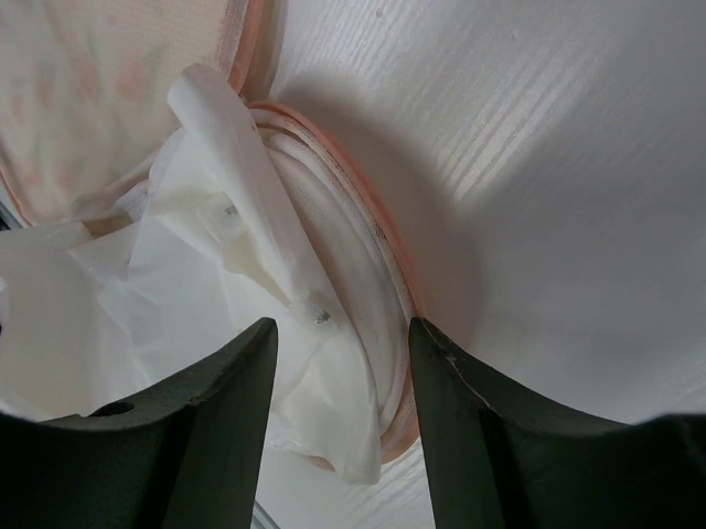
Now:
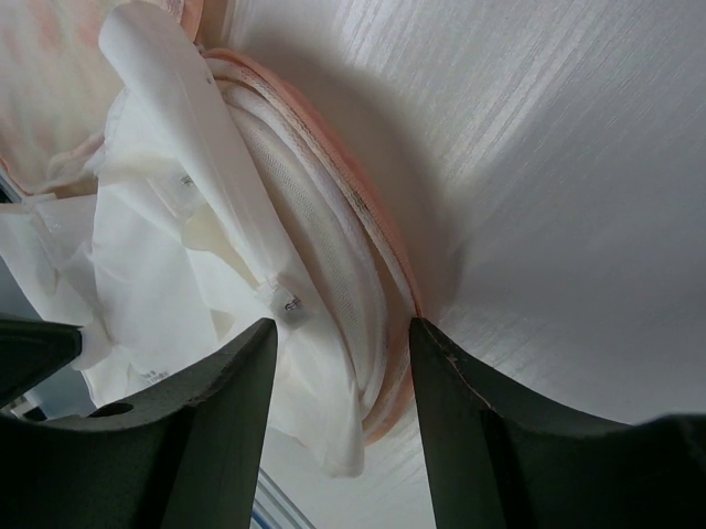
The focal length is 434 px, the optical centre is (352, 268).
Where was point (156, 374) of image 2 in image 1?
hidden
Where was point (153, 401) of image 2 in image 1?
on the gripper
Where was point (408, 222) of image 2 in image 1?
[423, 247]
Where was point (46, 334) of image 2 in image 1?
moved
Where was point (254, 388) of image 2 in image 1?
on the gripper
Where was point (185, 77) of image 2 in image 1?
[235, 121]
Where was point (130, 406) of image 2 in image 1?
on the gripper
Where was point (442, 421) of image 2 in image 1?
on the gripper
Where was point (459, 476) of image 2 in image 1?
on the gripper
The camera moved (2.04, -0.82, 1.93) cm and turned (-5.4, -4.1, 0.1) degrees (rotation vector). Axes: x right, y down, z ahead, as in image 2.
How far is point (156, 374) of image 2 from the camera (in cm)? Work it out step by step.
Same point in image 1: hidden, so can't triangulate
Depth by eye: about 21.2 cm
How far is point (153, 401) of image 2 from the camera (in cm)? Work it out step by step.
Same point in image 1: it moves with the camera, so can't triangulate
Depth by eye: about 7.8 cm
